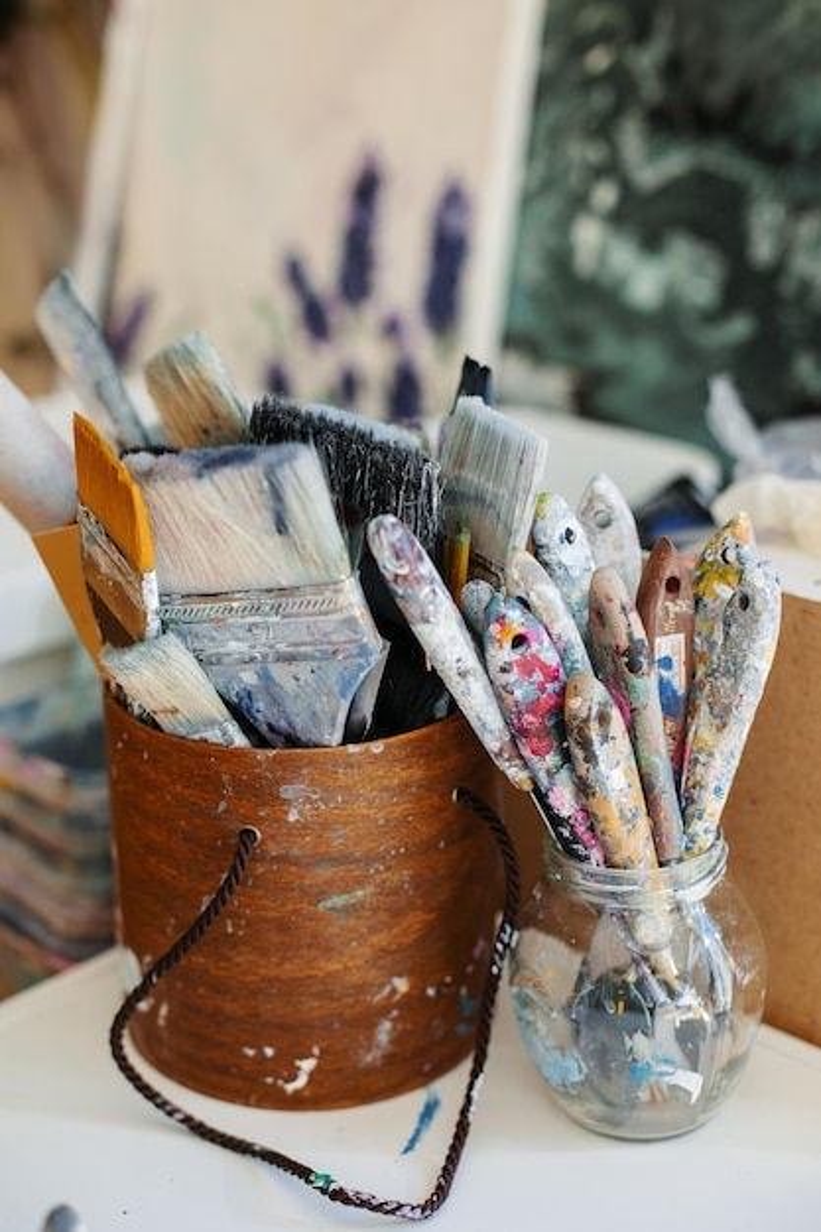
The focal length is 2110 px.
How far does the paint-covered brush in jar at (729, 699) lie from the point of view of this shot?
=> Looks like 78.5 cm.
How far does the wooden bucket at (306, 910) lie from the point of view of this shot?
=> Looks like 82.4 cm.
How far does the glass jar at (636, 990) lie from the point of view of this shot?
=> Looks like 80.2 cm.
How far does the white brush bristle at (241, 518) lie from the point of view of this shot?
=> Looks like 75.1 cm.
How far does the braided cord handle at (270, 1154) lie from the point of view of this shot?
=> Looks like 82.9 cm.
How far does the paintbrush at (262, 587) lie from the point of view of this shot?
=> Looks like 76.6 cm.
